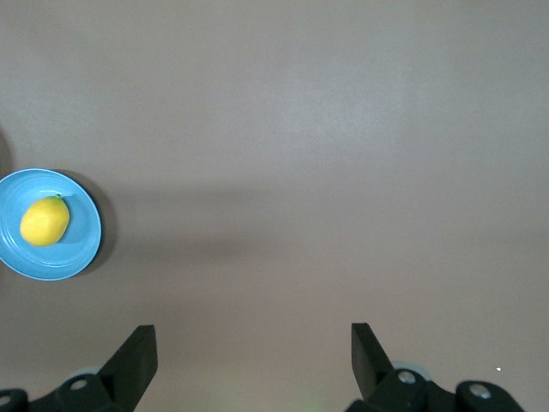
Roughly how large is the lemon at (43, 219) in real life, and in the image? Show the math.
Physical size ~ 7.3 cm
Opposite edges: (34, 202), (55, 242)
Size in the image = sqrt((55 - 34)**2 + (242 - 202)**2) = 45 px
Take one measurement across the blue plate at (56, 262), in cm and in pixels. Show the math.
Physical size ~ 19.5 cm
Opposite edges: (50, 171), (50, 280)
Size in the image = 280 - 171 = 109 px
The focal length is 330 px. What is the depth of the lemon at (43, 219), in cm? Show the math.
Depth = focal length * physical size / size in the image = 330 * 7.3 / 45 = 53.5 cm
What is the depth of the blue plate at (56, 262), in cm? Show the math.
Depth = focal length * physical size / size in the image = 330 * 19.5 / 109 = 59.0 cm
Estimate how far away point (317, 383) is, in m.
0.66
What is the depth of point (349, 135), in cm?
57.1
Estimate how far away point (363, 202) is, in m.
0.59
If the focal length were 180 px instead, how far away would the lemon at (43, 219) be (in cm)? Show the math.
Depth = focal length * physical size / size in the image = 180 * 7.3 / 45 = 29.2 cm
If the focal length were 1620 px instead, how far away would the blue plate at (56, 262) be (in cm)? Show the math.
Depth = focal length * physical size / size in the image = 1620 * 19.5 / 109 = 289.8 cm
